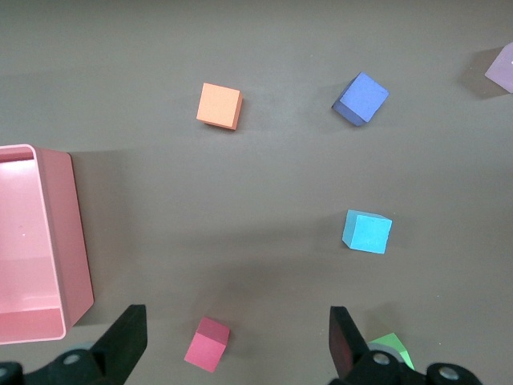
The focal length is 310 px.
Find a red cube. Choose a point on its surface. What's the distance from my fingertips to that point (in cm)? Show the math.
Where the fingertips would meet: at (239, 313), depth: about 16.4 cm
Red cube: at (208, 343), depth: about 54.3 cm
Ahead = object depth - fingertip depth = 54.3 - 16.4 = 37.9 cm
Right of the fingertips: about -7.8 cm
Down from the fingertips: about 19.7 cm
Total distance = sqrt(ahead^2 + right^2 + down^2) = sqrt(37.9^2 + (-7.8)^2 + 19.7^2) = 43.4 cm
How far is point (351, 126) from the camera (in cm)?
55.9
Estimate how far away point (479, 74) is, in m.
0.544
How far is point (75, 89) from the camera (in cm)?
55.9
